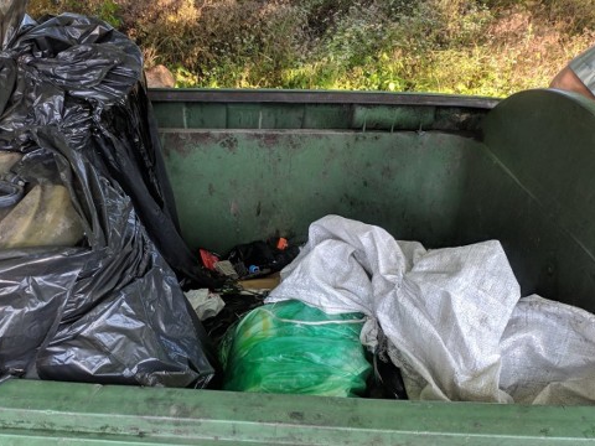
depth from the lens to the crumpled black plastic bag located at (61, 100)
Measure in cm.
128.5cm

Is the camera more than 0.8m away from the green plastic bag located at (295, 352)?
yep

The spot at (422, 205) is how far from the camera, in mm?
1752mm

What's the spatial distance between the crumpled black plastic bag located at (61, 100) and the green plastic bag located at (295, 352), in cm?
64.4cm

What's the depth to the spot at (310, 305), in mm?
1317mm

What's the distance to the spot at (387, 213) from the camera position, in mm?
1777mm

